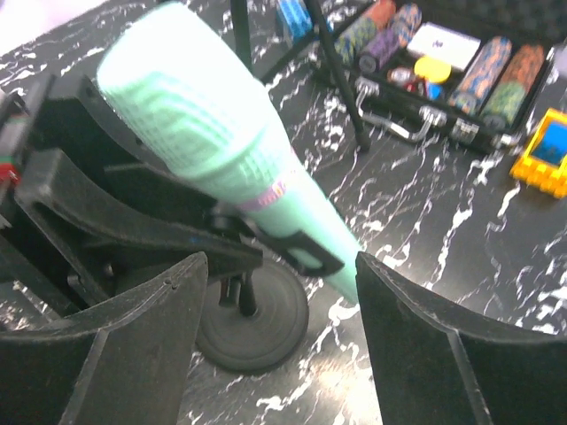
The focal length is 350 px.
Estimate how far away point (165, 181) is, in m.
0.176
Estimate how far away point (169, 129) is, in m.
0.102
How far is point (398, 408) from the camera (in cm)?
9.5
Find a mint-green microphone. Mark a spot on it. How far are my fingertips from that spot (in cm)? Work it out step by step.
Where the fingertips would meet: at (280, 262), depth ≈ 14.9 cm
Mint-green microphone: at (170, 77), depth ≈ 9.5 cm
Forward = object depth - fingertip depth = 9.5 - 14.9 = -5.4 cm
Right of the fingertips ≈ -3.0 cm
Down from the fingertips ≈ -5.8 cm
Distance = √(forward² + right² + down²) = √((-5.4)² + (-3.0)² + (-5.8)²) = 8.5 cm
